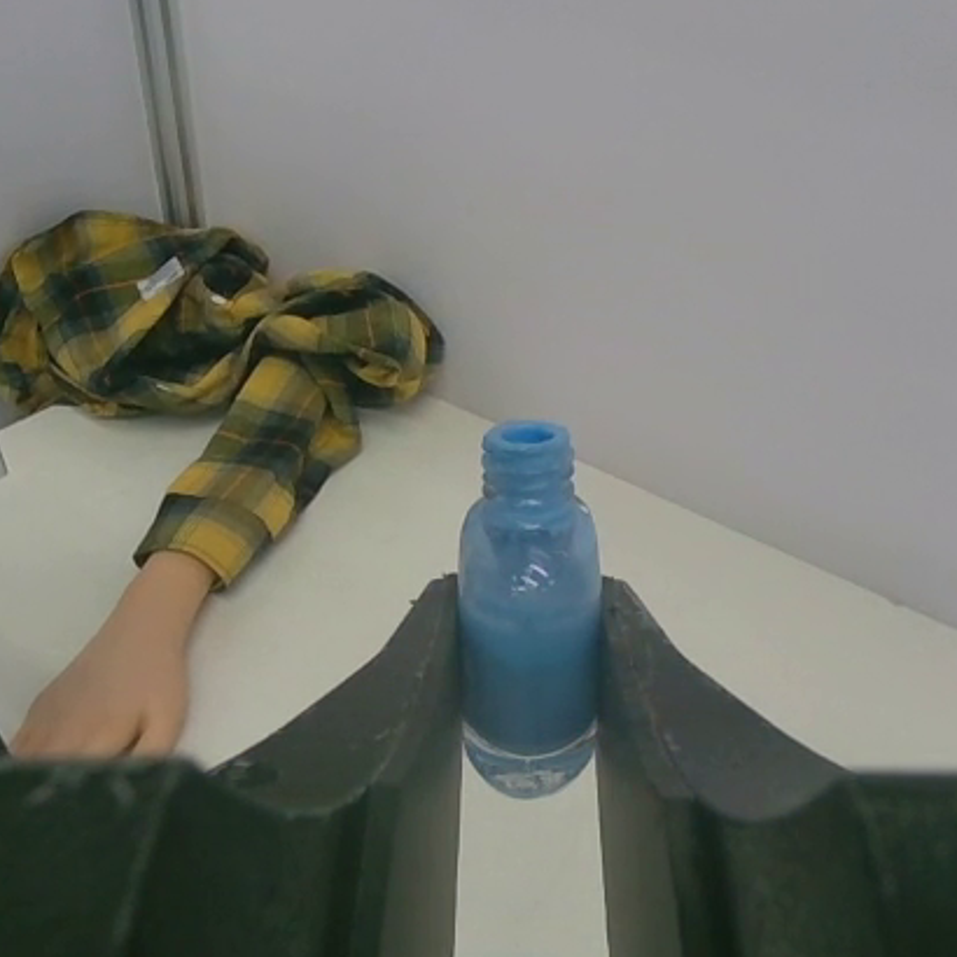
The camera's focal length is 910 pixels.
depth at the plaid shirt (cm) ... 79
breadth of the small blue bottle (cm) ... 2
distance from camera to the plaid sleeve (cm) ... 76
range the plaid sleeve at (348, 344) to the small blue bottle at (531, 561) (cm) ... 67
